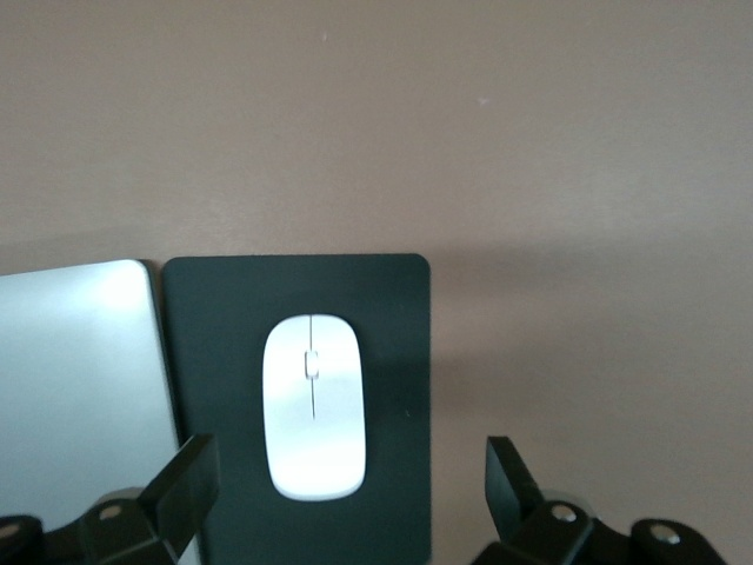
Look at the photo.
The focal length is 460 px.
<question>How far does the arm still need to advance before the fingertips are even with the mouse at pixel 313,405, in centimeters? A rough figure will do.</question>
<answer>11 centimeters</answer>
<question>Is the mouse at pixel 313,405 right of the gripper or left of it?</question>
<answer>left</answer>
